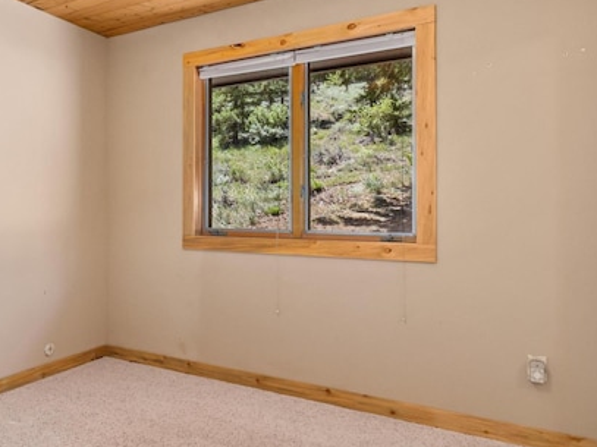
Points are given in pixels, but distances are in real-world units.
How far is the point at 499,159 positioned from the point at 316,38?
1.20 m

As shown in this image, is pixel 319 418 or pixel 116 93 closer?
pixel 319 418

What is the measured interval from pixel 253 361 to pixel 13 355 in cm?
147

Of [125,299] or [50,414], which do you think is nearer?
[50,414]

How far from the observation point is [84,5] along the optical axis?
3068mm

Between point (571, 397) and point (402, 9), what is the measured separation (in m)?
2.04

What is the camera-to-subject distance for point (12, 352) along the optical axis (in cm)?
290

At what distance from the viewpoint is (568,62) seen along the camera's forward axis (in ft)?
8.14

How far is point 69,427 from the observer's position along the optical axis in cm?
242

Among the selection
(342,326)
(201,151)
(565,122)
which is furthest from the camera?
(201,151)

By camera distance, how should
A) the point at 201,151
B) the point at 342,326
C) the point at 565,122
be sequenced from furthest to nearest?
the point at 201,151, the point at 342,326, the point at 565,122

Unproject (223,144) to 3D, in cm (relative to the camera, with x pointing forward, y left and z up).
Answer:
(342, 51, 53)

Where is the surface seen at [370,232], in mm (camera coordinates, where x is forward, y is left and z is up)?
(2983, -393, -53)

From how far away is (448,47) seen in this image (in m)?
2.70

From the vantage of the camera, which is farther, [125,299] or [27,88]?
[125,299]

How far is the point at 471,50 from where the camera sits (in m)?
2.65

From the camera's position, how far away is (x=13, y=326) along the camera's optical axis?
2.92 m

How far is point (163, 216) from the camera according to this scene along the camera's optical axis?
346cm

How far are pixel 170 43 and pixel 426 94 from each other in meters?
1.77

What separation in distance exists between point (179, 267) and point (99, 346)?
3.02ft

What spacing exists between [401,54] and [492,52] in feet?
1.56

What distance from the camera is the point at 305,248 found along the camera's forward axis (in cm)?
302

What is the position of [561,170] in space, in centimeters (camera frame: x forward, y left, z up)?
(248, -116, 23)
